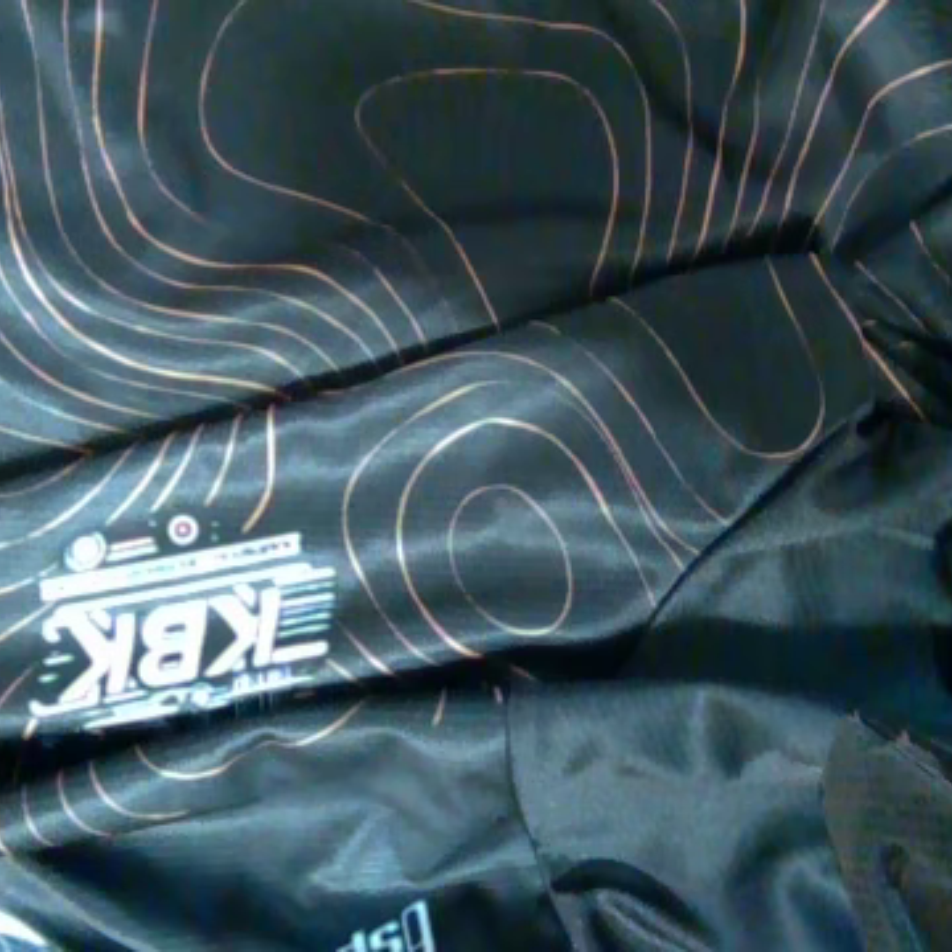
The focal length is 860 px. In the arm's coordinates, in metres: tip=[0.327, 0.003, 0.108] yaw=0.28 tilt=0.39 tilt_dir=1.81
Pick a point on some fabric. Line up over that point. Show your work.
Fabric: pixel (353, 347)
Going straight down, the gripper lands at: (387, 592)
Gap right in the picture: about -0.010 m
Gap up in the picture: about 0.061 m
Picture right, in the arm's axes = (cos(yaw), sin(yaw)) = (cos(0.28), sin(0.28)) = (0.961, 0.276)
Picture up, in the arm's axes = (-sin(yaw), cos(yaw)) = (-0.276, 0.961)
Move = gap right * picture right + gap up * picture up = -0.010 * (0.961, 0.276) + 0.061 * (-0.276, 0.961) = (-0.026, 0.056) m
Target = tip + move = (0.327, 0.003) + (-0.026, 0.056) = (0.301, 0.059) m
Distance to move = sqrt((-0.026)^2 + 0.056^2) = 0.062 m
Lined up already (within 0.02 m)? 0.062 >= 0.02, so no
